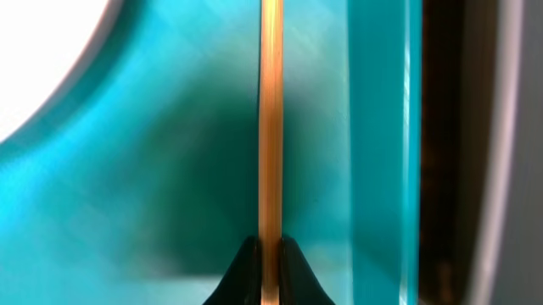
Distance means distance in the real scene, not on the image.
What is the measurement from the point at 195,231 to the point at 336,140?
59 mm

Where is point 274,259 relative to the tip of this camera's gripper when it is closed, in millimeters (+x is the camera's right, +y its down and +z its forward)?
(2, 3, 0)

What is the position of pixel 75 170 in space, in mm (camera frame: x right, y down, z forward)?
(-66, 7, 93)

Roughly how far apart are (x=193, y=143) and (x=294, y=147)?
0.034 m

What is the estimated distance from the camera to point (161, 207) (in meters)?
0.096

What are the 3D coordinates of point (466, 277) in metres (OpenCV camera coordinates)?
(0.076, 0.049, 0.105)

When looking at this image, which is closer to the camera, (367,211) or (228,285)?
(228,285)

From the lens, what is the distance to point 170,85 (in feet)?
0.298

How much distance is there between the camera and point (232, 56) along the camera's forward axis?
9.1 centimetres

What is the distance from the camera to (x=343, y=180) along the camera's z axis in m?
0.097

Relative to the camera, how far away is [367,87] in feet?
0.296

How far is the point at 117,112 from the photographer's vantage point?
0.091 m

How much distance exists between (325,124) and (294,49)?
0.089ft

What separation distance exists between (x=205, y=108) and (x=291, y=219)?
48 mm

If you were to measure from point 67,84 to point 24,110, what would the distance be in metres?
0.014

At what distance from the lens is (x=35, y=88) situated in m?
0.083

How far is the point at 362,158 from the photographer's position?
93mm

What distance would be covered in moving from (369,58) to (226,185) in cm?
6.4

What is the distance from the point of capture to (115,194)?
9.5 cm

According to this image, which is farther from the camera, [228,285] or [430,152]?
[430,152]

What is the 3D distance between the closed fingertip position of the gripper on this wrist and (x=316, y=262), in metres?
0.019

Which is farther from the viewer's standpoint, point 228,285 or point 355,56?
point 355,56

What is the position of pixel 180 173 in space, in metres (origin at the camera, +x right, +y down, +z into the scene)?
(-0.030, 0.008, 0.095)

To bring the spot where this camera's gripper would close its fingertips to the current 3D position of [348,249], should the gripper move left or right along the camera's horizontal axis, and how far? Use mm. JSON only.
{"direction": "right", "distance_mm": 29}
